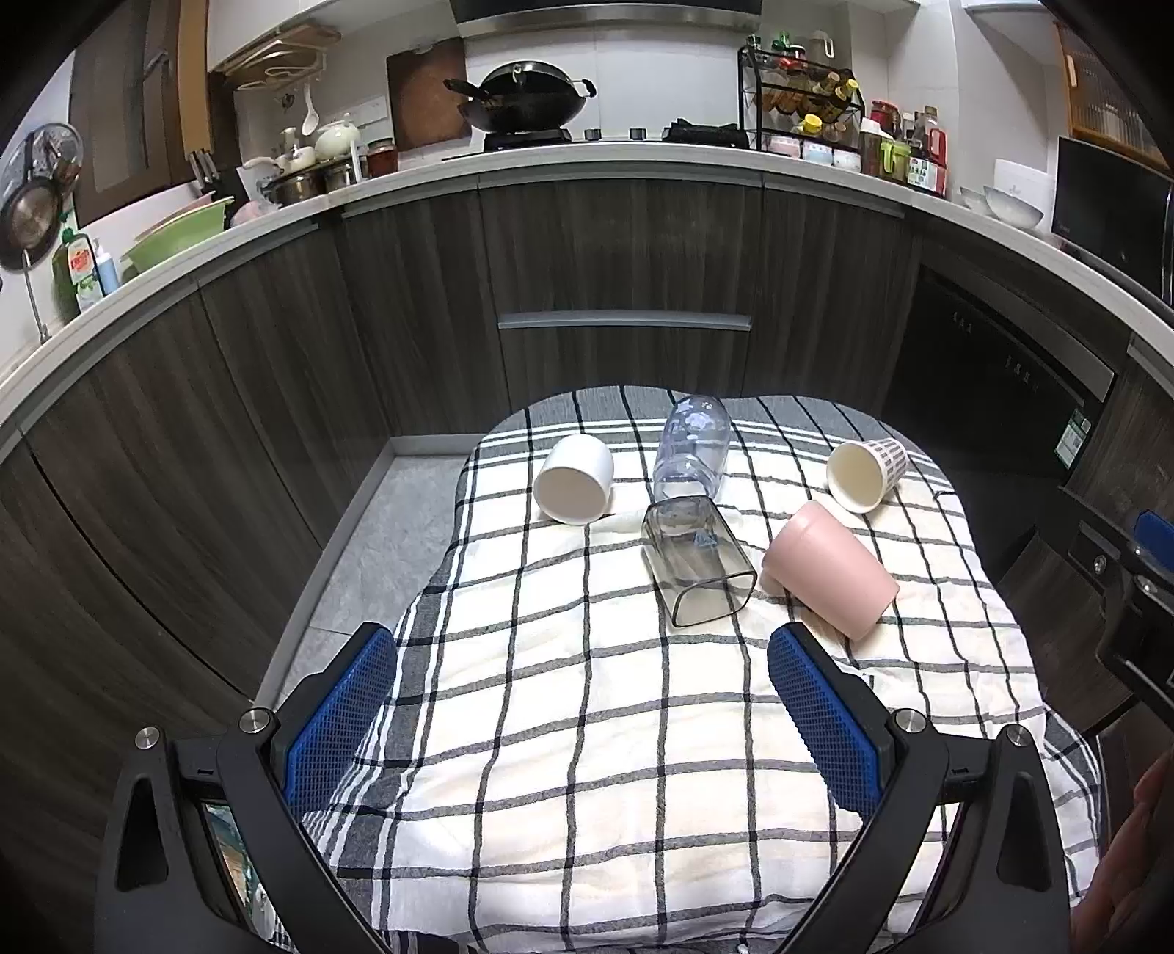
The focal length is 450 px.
Prompt: Is the pink cup at (x=817, y=558) the wrong answer to 'which is more to the right in this image, the pink cup at (x=817, y=558) or the white cup at (x=572, y=485)?'
Response: no

Prompt: Panning a tight window horizontally from the white cup at (x=572, y=485) toward the pink cup at (x=817, y=558): is that a pan to the right or left?
Response: right

